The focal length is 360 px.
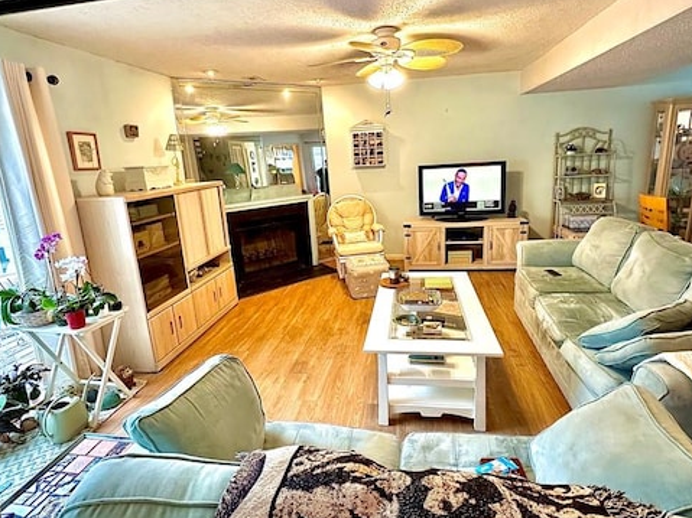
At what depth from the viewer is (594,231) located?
9.55 ft

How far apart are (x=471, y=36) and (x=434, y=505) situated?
319cm

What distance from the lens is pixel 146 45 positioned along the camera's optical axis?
2595mm

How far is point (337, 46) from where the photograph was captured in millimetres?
2856

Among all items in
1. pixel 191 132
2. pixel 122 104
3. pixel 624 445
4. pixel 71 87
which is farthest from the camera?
pixel 191 132

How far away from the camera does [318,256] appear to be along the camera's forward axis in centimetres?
511

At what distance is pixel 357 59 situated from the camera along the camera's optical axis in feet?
10.5

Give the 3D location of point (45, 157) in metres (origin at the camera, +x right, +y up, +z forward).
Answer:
(-1.85, 0.64, 2.24)

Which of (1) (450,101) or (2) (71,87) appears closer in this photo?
(2) (71,87)

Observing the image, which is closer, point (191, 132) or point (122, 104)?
point (122, 104)

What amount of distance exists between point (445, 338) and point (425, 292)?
531 millimetres

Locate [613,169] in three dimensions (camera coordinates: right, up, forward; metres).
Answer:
(3.38, 1.15, 4.39)

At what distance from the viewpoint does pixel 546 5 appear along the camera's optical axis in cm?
217

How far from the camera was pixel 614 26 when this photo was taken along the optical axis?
2232mm

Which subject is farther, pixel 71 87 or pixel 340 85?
pixel 340 85

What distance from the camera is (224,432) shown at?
1168 millimetres

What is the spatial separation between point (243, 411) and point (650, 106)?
5.45 m

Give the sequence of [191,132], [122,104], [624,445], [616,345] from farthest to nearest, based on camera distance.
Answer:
1. [191,132]
2. [122,104]
3. [616,345]
4. [624,445]

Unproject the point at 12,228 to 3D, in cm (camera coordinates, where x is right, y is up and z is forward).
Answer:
(-203, 20, 226)

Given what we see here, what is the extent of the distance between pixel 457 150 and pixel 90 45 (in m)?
3.90

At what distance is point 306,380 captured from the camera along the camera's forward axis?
8.23 ft

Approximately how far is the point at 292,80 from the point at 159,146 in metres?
1.63

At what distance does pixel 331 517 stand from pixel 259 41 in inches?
114
